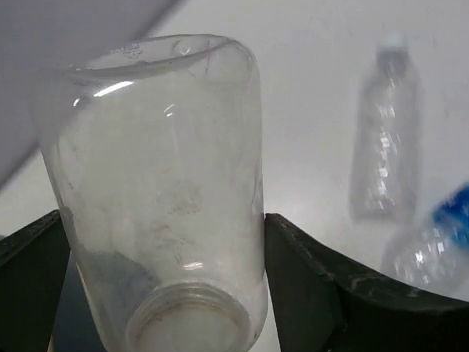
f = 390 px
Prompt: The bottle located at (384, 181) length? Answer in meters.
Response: About 0.21 metres

